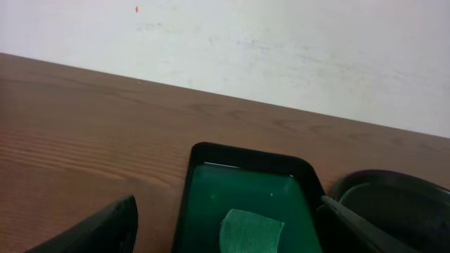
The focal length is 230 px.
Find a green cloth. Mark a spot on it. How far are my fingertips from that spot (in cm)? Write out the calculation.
Where the fingertips would meet: pixel (223, 207), depth: about 9.5 cm
Green cloth: pixel (250, 231), depth: about 24.2 cm
Forward = object depth - fingertip depth = 24.2 - 9.5 = 14.7 cm
Right of the fingertips: about 2.7 cm
Down from the fingertips: about 7.8 cm
Straight-line distance = sqrt(forward^2 + right^2 + down^2) = sqrt(14.7^2 + 2.7^2 + 7.8^2) = 16.9 cm
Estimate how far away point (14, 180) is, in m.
0.272
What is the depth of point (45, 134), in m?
0.350
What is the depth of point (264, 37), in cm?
53.7
